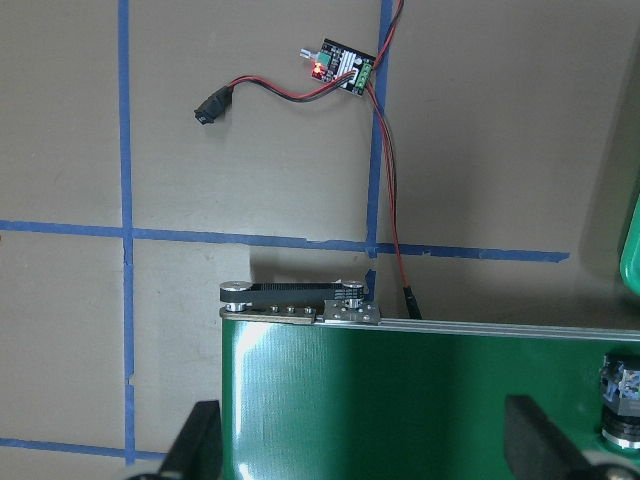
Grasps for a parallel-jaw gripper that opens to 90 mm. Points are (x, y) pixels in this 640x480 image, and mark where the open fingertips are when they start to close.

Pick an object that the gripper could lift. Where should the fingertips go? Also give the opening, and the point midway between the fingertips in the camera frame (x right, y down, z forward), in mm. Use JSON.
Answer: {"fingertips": [[200, 92], [233, 121]], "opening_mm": 40, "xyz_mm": [-97, -125, 427]}

